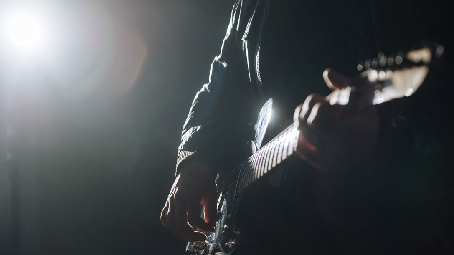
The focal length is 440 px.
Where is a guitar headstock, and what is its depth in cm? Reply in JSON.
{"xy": [388, 77], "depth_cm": 71.7}
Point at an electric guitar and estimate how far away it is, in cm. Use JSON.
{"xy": [286, 143], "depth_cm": 91.9}
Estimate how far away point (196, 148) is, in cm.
137.6
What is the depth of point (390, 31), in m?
0.907
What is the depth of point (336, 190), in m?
0.923
